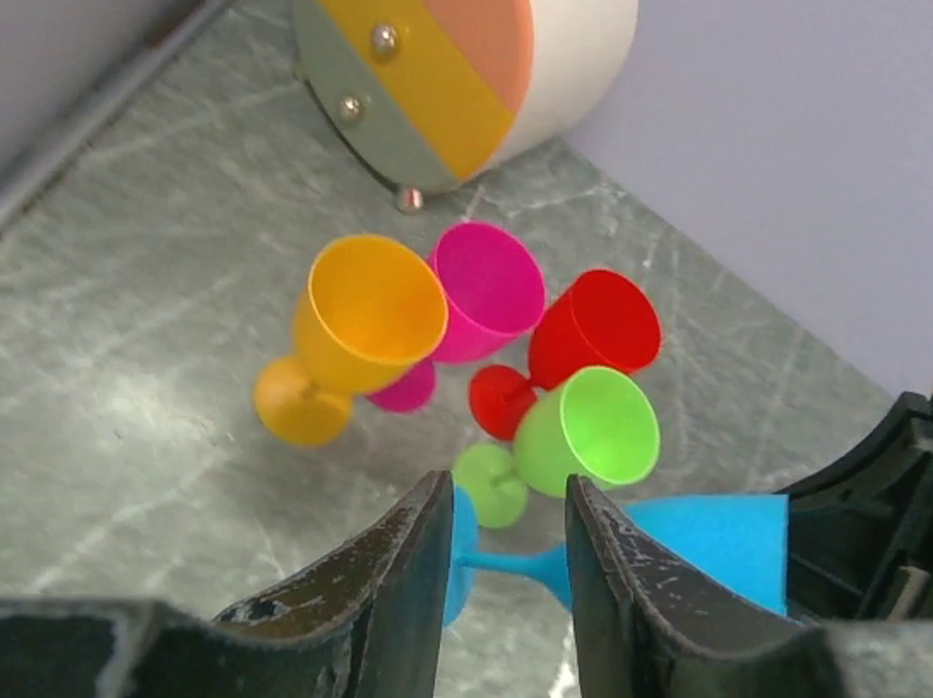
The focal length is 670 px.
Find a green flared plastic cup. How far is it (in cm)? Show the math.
Position in the image: (591, 428)
Endpoints: (514, 442), (655, 418)
Span in the image = √((655 - 514)² + (442 - 418)²) = 143 px
Actual span ≈ 10.2 cm
Depth = focal length × actual span / span in the image = 670 × 10.2 / 143 = 47.8 cm
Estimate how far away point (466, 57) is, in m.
0.484
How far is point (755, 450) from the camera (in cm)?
79.1
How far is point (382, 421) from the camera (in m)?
0.545
